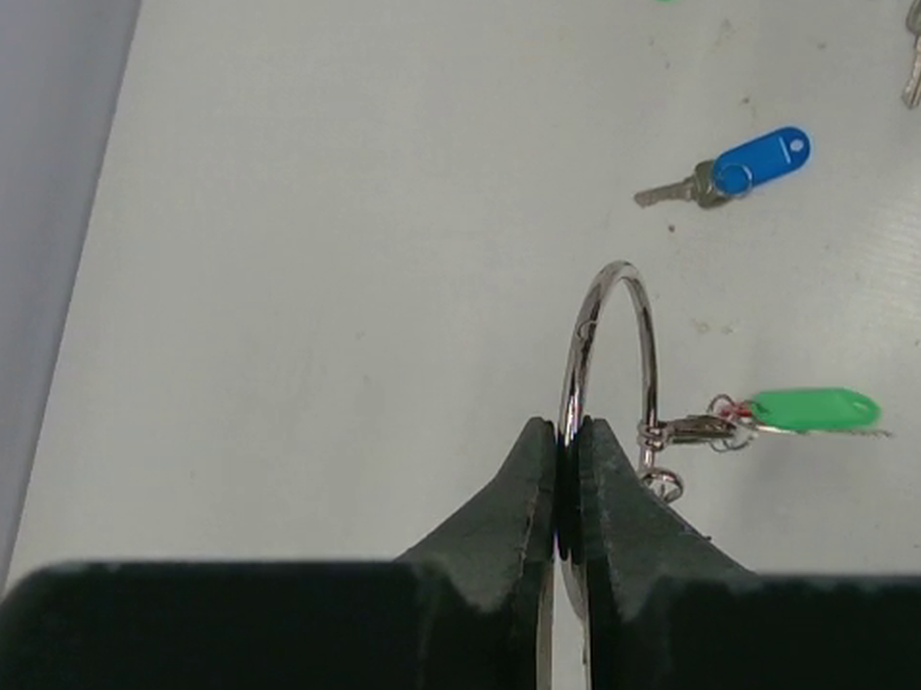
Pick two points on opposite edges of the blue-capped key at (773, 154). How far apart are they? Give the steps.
True size: about 4.9 cm
Endpoints: (713, 182), (808, 139)
Apparent size = sqrt((808 - 713)^2 + (182 - 139)^2) = 104 px
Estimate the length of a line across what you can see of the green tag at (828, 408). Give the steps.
True size: about 5.7 cm
Endpoints: (753, 412), (877, 407)
Apparent size = sqrt((877 - 753)^2 + (412 - 407)^2) = 124 px
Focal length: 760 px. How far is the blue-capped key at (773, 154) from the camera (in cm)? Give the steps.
Distance = focal length * true size / apparent size = 760 * 4.9 / 104 = 35.8 cm
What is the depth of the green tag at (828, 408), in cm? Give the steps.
Distance = focal length * true size / apparent size = 760 * 5.7 / 124 = 34.9 cm
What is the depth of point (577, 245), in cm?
41.1
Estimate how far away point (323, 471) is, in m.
0.478
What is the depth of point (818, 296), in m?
0.357
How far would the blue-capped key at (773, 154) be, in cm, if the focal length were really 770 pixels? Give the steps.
Distance = focal length * true size / apparent size = 770 * 4.9 / 104 = 36.3 cm
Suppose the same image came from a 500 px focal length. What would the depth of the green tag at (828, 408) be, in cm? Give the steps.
Distance = focal length * true size / apparent size = 500 * 5.7 / 124 = 23.0 cm
